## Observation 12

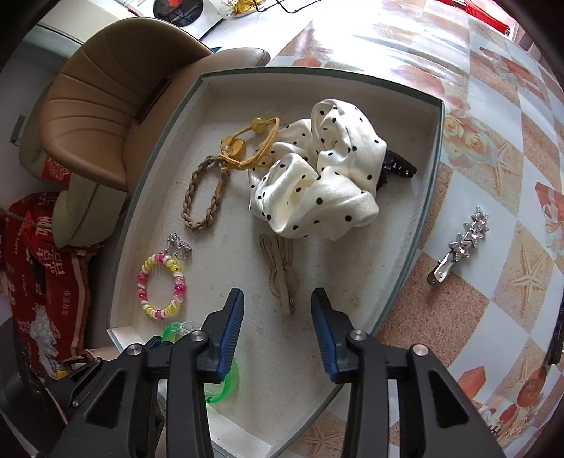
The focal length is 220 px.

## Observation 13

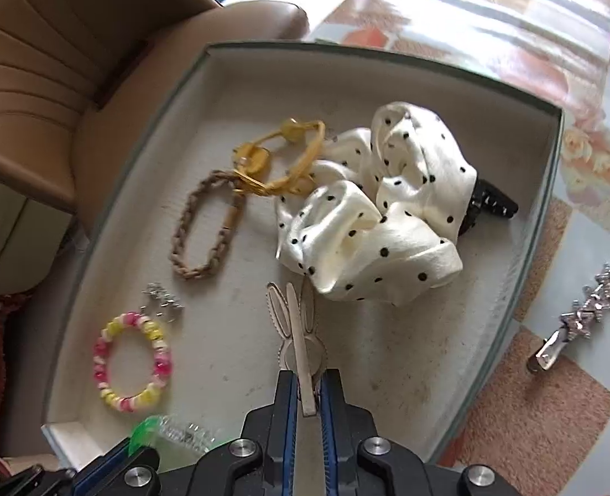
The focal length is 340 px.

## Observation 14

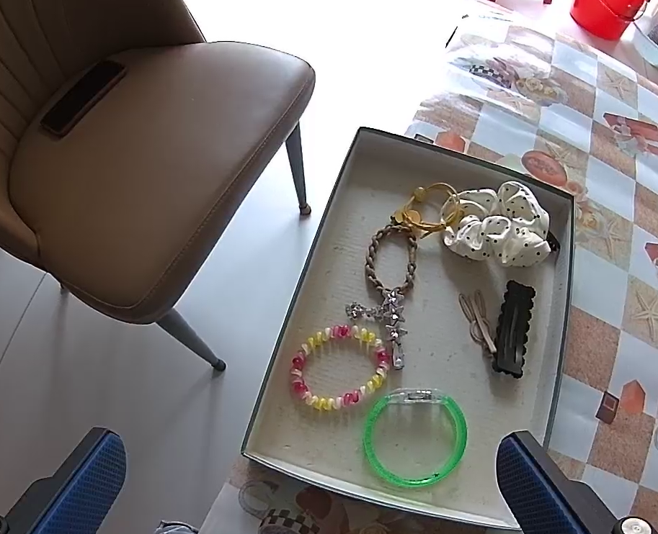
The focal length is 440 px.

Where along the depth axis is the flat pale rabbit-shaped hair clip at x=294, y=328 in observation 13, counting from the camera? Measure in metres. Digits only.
0.130

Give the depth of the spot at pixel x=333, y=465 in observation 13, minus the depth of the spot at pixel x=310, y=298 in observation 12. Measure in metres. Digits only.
-0.062

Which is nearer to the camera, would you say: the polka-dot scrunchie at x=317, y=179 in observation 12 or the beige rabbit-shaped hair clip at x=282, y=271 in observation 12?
polka-dot scrunchie

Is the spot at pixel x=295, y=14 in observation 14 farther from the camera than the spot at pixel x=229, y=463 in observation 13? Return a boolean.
True

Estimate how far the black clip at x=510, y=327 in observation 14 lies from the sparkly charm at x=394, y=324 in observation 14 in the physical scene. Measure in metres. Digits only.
0.098

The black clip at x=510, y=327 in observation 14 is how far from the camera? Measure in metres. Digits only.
0.341

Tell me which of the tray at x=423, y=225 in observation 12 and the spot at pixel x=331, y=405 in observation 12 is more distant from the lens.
spot at pixel x=331, y=405 in observation 12

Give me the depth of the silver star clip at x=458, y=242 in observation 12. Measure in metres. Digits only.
0.098

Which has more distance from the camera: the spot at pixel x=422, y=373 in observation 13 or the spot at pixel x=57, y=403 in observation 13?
spot at pixel x=57, y=403 in observation 13

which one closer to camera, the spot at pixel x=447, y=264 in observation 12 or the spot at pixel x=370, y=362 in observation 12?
spot at pixel x=370, y=362 in observation 12

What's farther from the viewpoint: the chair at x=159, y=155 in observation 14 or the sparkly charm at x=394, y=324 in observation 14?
chair

